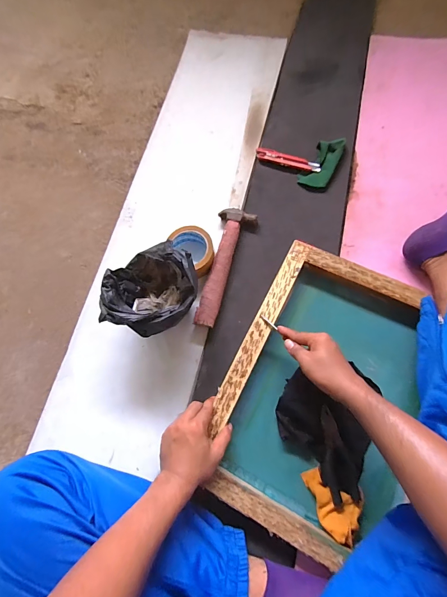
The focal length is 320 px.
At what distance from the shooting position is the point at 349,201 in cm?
68.1

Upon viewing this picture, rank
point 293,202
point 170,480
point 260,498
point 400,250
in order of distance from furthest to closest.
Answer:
point 293,202 > point 400,250 > point 260,498 > point 170,480

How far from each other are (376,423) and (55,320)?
632 mm

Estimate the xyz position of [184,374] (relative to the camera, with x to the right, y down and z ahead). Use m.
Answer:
(-0.076, 0.148, 0.623)

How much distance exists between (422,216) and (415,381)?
330mm

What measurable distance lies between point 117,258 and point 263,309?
34.3 centimetres

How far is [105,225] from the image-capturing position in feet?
2.43

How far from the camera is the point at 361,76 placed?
751 millimetres

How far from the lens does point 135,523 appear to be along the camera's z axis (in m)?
0.40

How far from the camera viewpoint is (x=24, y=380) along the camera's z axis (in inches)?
25.81

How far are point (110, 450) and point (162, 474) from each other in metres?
0.16

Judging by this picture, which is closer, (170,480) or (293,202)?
(170,480)

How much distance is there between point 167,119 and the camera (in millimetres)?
785

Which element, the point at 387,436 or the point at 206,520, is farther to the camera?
the point at 206,520

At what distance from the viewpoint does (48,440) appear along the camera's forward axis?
608 millimetres

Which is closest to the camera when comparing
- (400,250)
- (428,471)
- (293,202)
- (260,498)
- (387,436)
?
(428,471)

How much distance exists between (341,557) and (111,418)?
43.7 cm

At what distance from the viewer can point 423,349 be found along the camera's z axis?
0.53 metres

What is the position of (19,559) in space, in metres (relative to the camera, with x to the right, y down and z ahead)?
(-0.257, 0.329, 0.404)

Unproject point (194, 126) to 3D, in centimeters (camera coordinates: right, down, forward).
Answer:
(-7.1, -41.5, 77.5)

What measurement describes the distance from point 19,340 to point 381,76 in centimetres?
100.7

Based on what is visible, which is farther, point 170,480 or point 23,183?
point 23,183

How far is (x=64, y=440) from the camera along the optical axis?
603 millimetres
